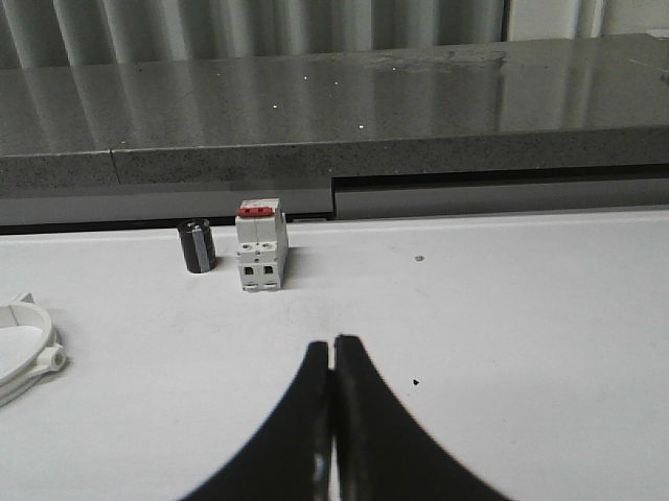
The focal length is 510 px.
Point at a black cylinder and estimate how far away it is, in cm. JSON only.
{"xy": [193, 230], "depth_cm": 48.0}
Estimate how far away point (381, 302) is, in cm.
44.2
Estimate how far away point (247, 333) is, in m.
0.416
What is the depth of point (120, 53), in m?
1.083
